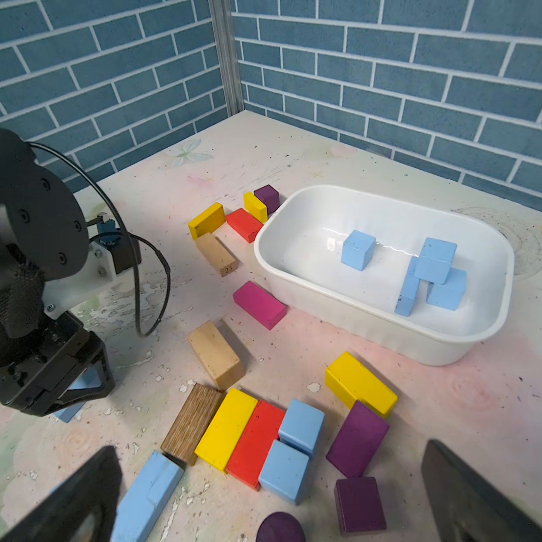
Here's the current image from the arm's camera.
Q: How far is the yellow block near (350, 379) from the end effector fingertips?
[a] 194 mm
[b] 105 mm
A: a
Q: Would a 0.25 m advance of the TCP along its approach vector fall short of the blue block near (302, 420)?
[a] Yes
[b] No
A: b
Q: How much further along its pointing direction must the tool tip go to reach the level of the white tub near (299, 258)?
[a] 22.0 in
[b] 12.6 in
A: b
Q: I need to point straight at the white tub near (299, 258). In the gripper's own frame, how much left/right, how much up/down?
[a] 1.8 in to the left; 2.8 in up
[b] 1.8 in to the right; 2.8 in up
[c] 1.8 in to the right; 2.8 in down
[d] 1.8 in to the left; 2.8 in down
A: c
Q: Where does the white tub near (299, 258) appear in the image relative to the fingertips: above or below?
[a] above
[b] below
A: a
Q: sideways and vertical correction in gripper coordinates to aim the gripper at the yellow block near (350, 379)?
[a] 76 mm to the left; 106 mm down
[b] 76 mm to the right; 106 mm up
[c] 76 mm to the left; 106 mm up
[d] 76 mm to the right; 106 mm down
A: d
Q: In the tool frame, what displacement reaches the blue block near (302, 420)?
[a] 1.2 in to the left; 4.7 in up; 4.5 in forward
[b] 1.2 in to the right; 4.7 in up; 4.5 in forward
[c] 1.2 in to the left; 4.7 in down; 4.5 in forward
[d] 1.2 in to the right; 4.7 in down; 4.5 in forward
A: d
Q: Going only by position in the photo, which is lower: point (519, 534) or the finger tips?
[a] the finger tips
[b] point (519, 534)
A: b
